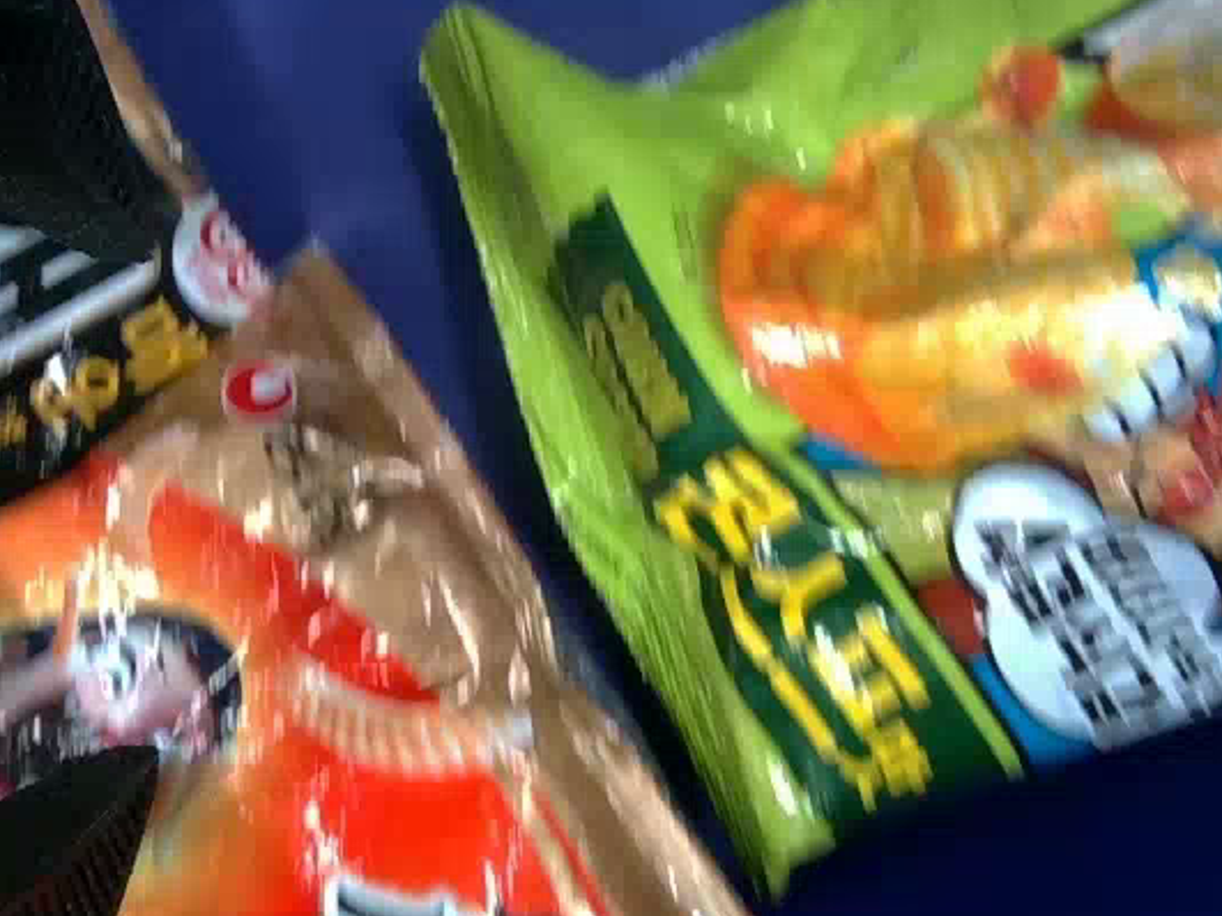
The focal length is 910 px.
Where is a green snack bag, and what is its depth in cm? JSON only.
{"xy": [818, 281], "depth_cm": 13.7}
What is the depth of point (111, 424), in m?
0.190
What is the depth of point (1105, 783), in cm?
17.5
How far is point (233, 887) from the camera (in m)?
0.151
